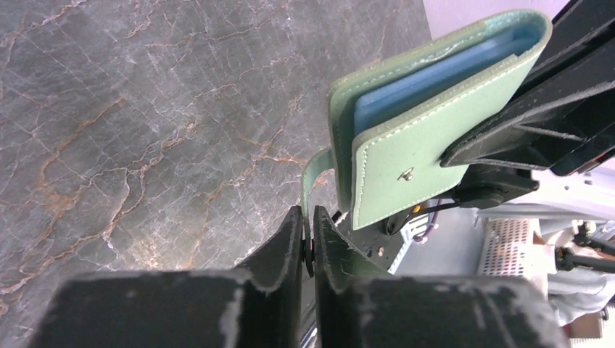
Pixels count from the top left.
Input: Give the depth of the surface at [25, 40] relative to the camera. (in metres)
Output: 0.153 metres
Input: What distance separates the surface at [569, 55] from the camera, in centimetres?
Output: 13.5 centimetres
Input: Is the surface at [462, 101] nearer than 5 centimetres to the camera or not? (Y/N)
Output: N
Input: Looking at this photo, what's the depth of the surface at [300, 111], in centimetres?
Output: 30.0 centimetres
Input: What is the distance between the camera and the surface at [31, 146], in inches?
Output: 6.0 inches
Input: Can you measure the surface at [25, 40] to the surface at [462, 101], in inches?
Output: 7.9 inches
